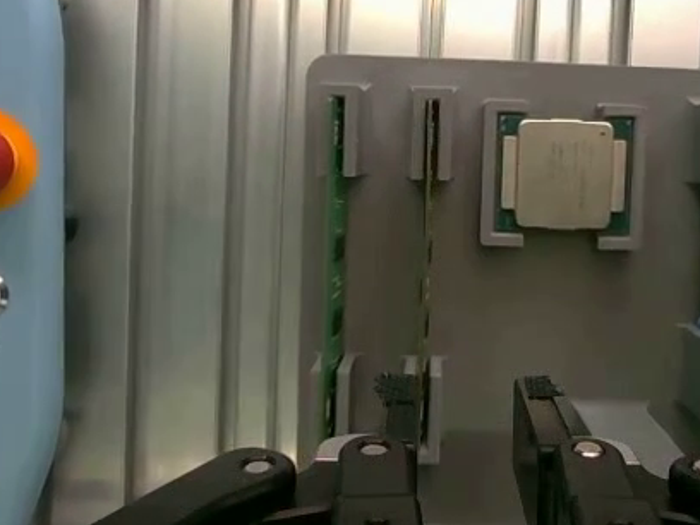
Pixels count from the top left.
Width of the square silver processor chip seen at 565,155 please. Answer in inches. 1.5 in
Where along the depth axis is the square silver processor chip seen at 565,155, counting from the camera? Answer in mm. 267 mm
